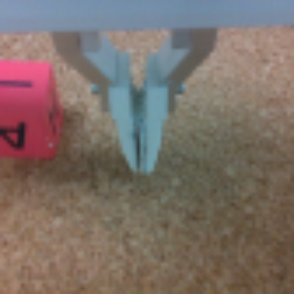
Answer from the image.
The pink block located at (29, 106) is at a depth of 16.9cm.
